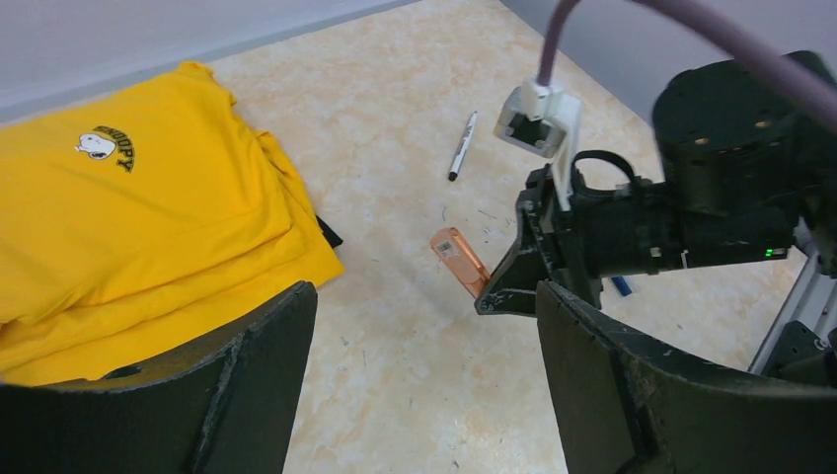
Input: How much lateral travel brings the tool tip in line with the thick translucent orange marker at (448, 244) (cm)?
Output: That's 1.8 centimeters right.
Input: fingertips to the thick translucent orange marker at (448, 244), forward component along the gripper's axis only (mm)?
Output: Close to 132 millimeters.
